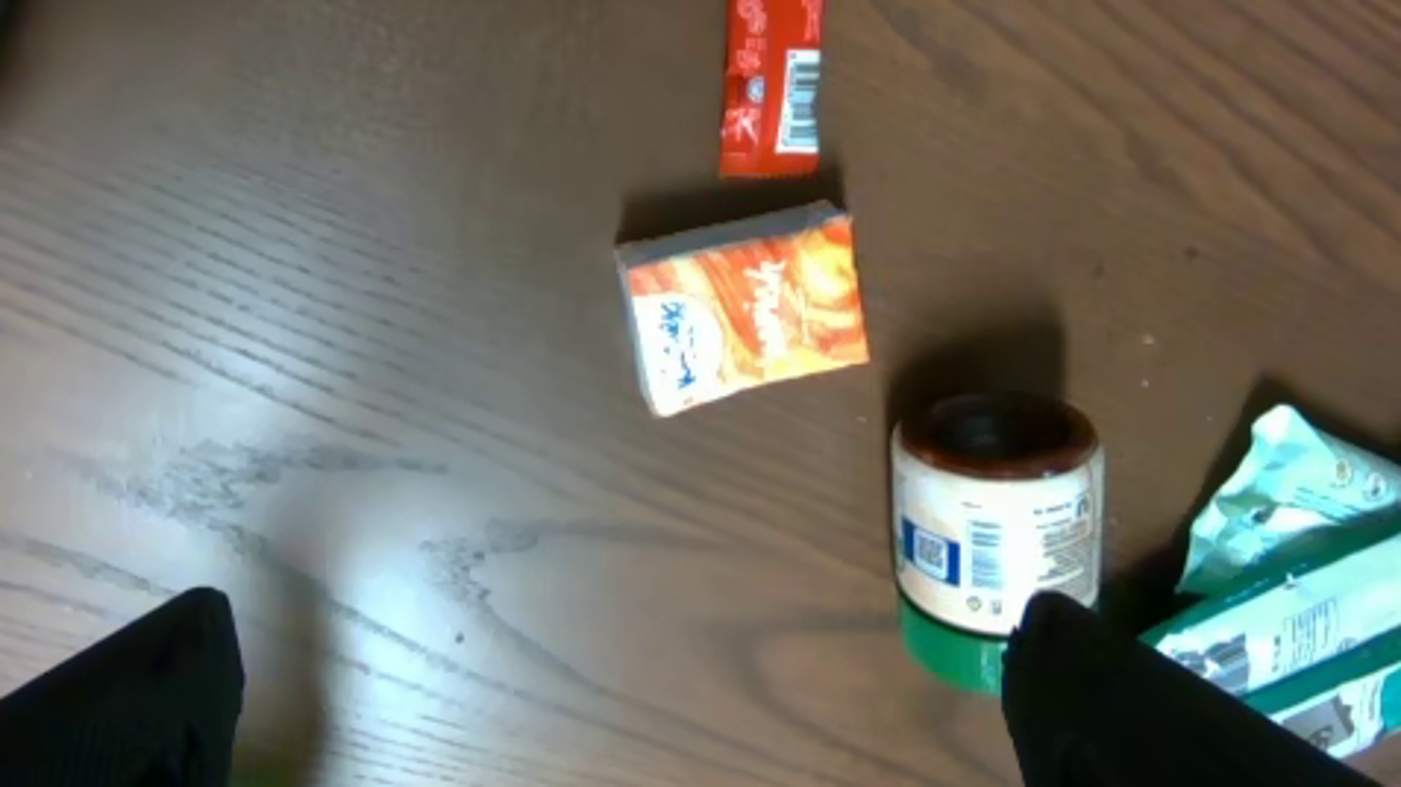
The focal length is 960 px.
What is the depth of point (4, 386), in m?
0.295
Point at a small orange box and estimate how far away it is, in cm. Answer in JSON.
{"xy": [741, 289], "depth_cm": 29.3}
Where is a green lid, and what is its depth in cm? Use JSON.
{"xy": [964, 656], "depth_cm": 31.8}
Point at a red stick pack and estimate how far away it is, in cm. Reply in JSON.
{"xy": [788, 136], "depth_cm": 30.5}
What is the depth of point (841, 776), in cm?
39.5
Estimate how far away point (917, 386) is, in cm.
34.9
